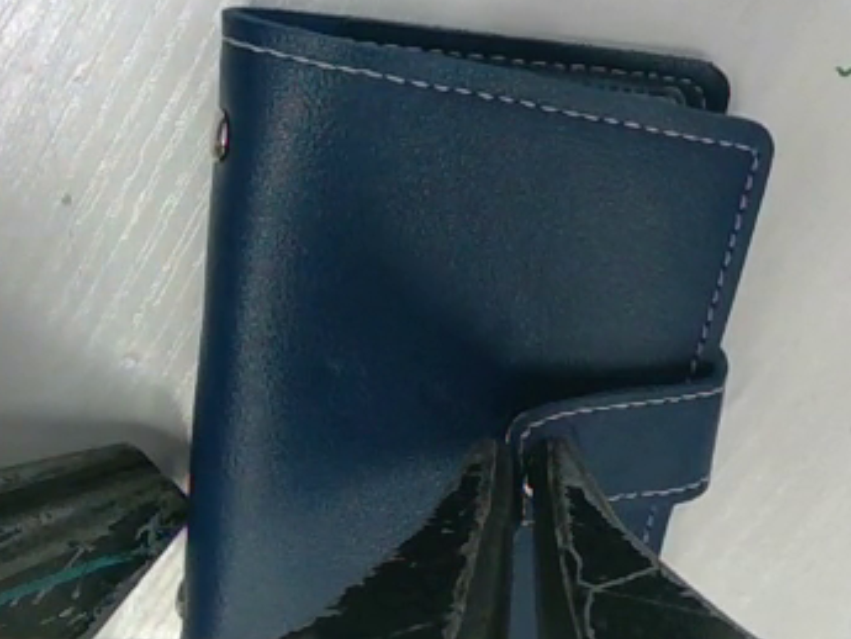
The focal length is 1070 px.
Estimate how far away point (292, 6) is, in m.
0.145
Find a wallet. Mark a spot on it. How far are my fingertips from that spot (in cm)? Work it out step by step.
Where the fingertips would meet: pixel (518, 460), depth ≈ 15.0 cm
Wallet: pixel (487, 188), depth ≈ 14.5 cm
Ahead = object depth - fingertip depth = 14.5 - 15.0 = -0.5 cm
Right of the fingertips ≈ -0.4 cm
Down from the fingertips ≈ -3.7 cm
Distance = √(ahead² + right² + down²) = √((-0.5)² + (-0.4)² + (-3.7)²) = 3.8 cm
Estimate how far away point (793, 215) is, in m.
0.174
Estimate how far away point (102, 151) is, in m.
0.146
